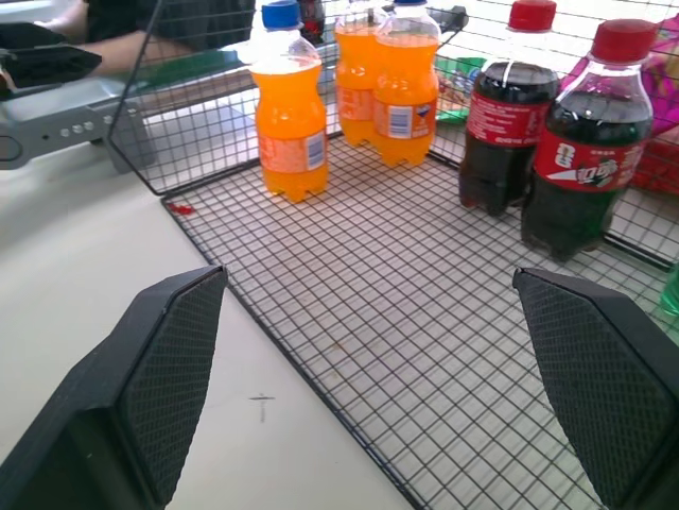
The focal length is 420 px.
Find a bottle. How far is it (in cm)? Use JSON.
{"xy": [597, 128], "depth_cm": 24.6}
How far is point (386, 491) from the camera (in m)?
0.198
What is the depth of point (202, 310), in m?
0.084
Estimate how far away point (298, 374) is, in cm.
25.0
